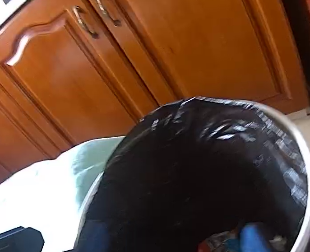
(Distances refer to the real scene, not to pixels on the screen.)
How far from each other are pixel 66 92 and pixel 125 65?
0.738ft

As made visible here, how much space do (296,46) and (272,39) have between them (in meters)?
0.117

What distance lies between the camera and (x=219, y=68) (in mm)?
765

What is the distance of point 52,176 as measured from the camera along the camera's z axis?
0.400 meters

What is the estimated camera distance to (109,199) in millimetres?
263

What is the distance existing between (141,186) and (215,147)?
0.088m

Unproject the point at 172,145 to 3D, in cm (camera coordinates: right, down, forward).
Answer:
(1.8, 2.0, 28.6)

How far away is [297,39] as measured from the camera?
2.317ft

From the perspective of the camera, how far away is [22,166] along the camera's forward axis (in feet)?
3.795

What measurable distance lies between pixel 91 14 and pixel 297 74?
60.8 centimetres

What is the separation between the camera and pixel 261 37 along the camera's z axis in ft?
2.251

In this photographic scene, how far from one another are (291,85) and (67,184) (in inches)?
27.27

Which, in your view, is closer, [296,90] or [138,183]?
[138,183]

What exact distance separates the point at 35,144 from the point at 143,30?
651 mm

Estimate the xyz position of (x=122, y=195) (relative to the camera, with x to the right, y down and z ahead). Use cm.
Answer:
(-3.3, 6.9, 27.2)

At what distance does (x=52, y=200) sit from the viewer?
1.143 ft

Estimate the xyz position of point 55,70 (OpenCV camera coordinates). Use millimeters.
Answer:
(-313, -180, 825)

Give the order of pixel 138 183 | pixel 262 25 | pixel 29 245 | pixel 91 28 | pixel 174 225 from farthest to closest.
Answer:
pixel 91 28, pixel 262 25, pixel 174 225, pixel 138 183, pixel 29 245

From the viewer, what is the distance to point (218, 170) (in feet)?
0.961

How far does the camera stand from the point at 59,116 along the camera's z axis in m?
0.947

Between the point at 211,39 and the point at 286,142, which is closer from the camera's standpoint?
the point at 286,142

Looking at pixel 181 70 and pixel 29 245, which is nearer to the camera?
pixel 29 245

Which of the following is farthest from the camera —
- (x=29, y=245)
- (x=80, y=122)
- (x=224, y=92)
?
(x=80, y=122)
